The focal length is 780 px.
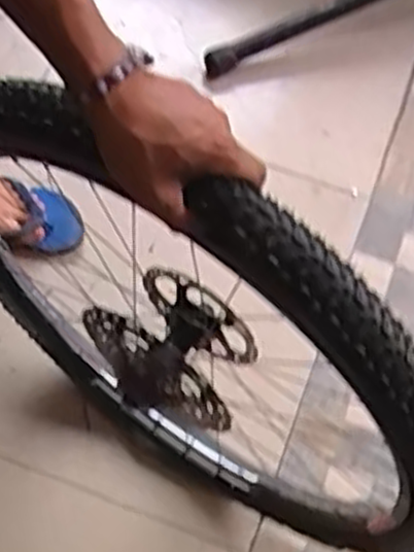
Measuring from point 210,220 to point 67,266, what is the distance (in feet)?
2.213

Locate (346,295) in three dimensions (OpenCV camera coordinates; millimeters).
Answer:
(98, 14, 557)

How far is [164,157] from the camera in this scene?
52.7 centimetres

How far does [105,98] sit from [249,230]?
132mm

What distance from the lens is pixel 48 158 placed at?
2.117 ft

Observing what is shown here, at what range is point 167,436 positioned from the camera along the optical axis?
1.102m

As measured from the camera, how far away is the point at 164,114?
1.736 feet

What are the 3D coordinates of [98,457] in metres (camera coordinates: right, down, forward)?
(-0.157, 0.263, 1.119)

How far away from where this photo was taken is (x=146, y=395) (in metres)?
0.826

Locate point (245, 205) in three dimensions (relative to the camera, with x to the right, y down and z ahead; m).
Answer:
(0.026, -0.049, 0.549)

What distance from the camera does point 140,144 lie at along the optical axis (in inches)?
20.65

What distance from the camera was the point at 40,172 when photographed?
1.241 metres

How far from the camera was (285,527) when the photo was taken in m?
1.062

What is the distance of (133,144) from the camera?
52.6cm
